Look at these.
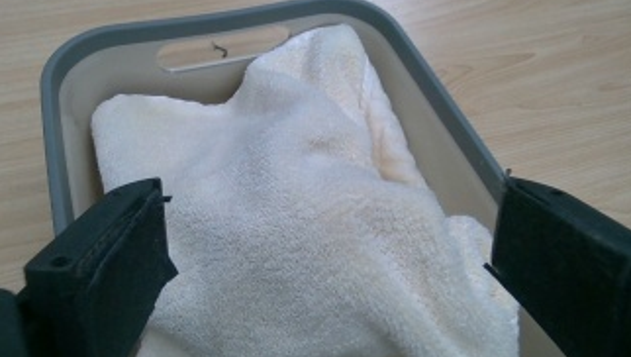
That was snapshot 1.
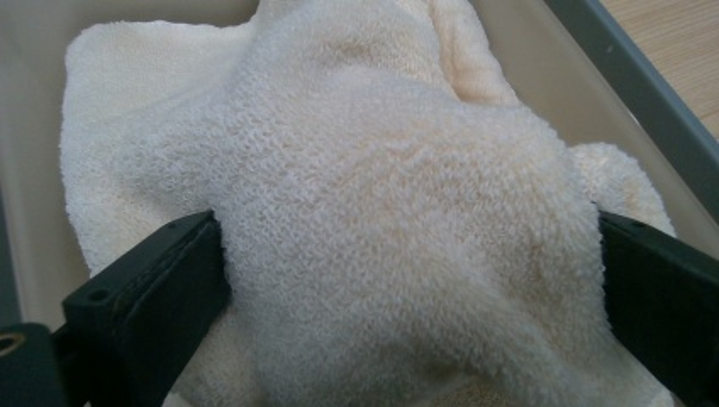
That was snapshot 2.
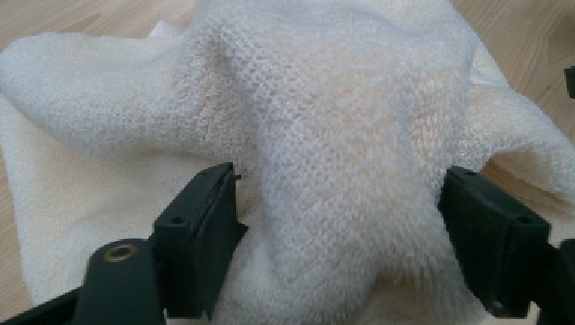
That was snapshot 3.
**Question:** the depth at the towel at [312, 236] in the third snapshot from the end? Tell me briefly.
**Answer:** Roughly 137mm from the viewpoint.

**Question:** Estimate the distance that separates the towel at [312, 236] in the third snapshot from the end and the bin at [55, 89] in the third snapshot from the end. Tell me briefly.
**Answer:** Just about 150mm.

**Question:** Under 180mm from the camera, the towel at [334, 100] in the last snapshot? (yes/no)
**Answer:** Yes

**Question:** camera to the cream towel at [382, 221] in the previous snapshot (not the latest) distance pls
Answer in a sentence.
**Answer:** I'd say 74mm.

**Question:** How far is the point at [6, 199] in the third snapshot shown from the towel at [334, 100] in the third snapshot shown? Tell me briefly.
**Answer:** Looks like 196mm.

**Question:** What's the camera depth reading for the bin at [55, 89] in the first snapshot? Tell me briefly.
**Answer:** Depth: 195mm.

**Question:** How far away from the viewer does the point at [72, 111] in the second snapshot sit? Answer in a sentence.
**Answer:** It's about 126mm away.

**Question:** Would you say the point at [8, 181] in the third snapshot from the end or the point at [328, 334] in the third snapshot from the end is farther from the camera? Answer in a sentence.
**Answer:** The point at [8, 181] in the third snapshot from the end is more distant.

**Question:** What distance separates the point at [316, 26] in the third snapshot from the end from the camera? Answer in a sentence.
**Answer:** I'd say 267mm.

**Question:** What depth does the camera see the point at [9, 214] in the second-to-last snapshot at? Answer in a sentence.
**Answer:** The depth is 103mm.

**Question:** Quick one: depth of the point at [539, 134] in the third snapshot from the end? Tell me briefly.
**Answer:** Roughly 352mm from the viewpoint.

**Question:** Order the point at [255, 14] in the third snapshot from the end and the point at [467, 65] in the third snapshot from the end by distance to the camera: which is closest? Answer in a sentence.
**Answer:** I'd say the point at [255, 14] in the third snapshot from the end.

